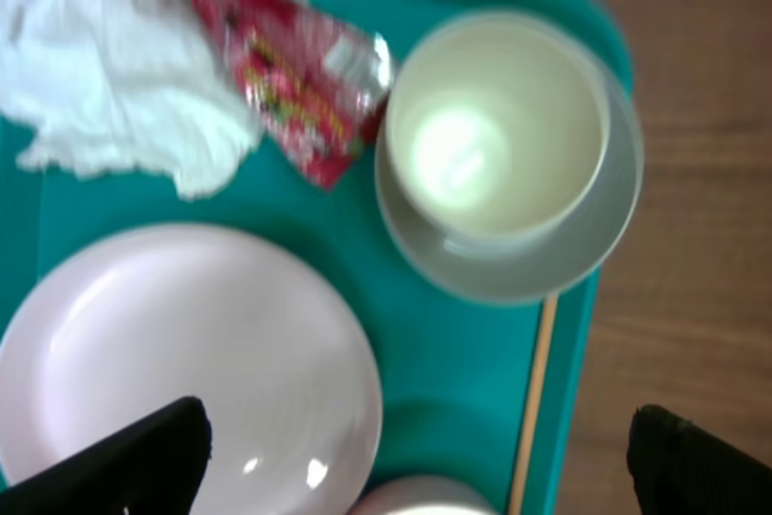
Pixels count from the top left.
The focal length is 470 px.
- Does moving the white napkin at <97, 69> to the image centre require decreasing its x-coordinate?
- no
- If every pixel's x were replaced by width minus x, which side would the small plate at <183, 312> land on, left or right?
- right
